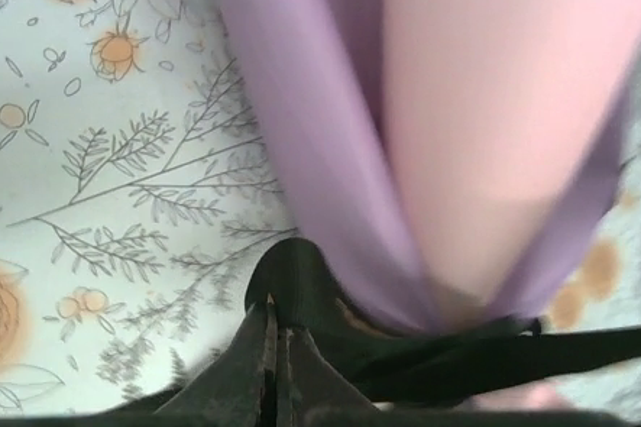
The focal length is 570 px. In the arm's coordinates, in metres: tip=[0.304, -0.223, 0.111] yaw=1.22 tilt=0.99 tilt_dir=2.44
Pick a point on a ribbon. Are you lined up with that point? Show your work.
Ribbon: pixel (510, 353)
Where the gripper would land if lowered vertically: (169, 298)
Error right in the picture ≈ 0.131 m
Error up in the picture ≈ -0.024 m
Picture right, in the arm's axes = (cos(yaw), sin(yaw)) = (cos(1.22), sin(1.22)) = (0.344, 0.939)
Picture up, in the arm's axes = (-sin(yaw), cos(yaw)) = (-0.939, 0.344)
Move = error right × picture right + error up × picture up = 0.131 × (0.344, 0.939) + (-0.024) × (-0.939, 0.344) = (0.068, 0.115) m
New position = tip + move = (0.304, -0.223) + (0.068, 0.115) = (0.372, -0.108) m
Distance to move = √(0.068² + 0.115²) = 0.134 m
Lined up (within 0.02 m)? 0.134 ≥ 0.02, so no
